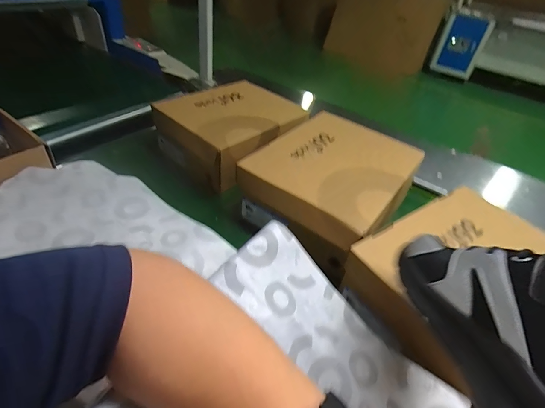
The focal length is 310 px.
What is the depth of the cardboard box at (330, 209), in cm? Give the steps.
Edges: (420, 149), (324, 273)
Real size ~ 30.0 cm
Apparent size = sqrt((420 - 324)**2 + (273 - 149)**2) = 157 px
Distance = focal length * real size / apparent size = 310 * 30.0 / 157 = 59.2 cm
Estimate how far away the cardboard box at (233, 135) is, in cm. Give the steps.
Edges: (179, 165), (264, 88)
Real size ~ 26.5 cm
Apparent size = sqrt((264 - 179)**2 + (165 - 88)**2) = 115 px
Distance = focal length * real size / apparent size = 310 * 26.5 / 115 = 71.4 cm
